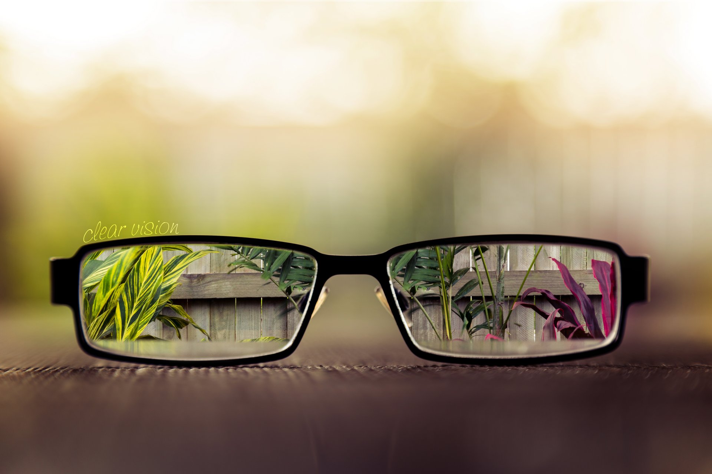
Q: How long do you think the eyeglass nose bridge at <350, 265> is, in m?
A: Somewhere around 0.016m.
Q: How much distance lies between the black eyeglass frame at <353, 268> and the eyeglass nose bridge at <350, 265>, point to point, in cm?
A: About 0.1cm.
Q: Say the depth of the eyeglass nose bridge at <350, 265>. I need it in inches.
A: Somewhere near 4.1in.
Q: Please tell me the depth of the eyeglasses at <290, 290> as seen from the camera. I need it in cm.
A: The eyeglasses at <290, 290> sits about 10.3cm away.
